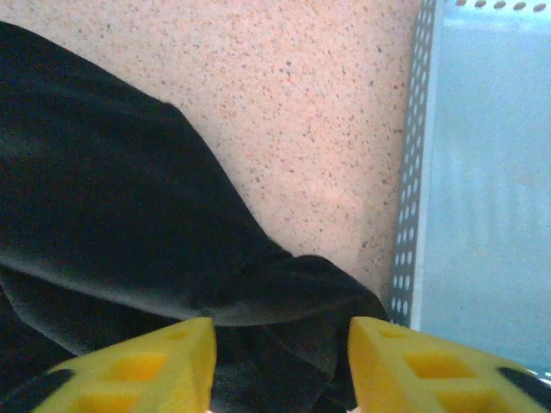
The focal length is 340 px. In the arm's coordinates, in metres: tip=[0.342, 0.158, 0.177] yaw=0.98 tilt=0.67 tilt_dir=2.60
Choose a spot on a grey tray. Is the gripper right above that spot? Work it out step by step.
Grey tray: at (471, 281)
Going straight down, the gripper lands at: (288, 307)
Gap right in the image ≈ 0.135 m
Gap up in the image ≈ 0.012 m
Image right, in the arm's axes = (cos(yaw), sin(yaw)) = (cos(0.98), sin(0.98)) = (0.557, 0.830)
Image up, in the arm's axes = (-sin(yaw), cos(yaw)) = (-0.830, 0.557)
Move = gap right × image right + gap up × image up = 0.135 × (0.557, 0.830) + 0.012 × (-0.830, 0.557) = (0.065, 0.119) m
Target = tip + move = (0.342, 0.158) + (0.065, 0.119) = (0.407, 0.277) m
Distance to move = √(0.065² + 0.119²) = 0.136 m
Lined up (within 0.02 m)? 0.136 ≥ 0.02, so no
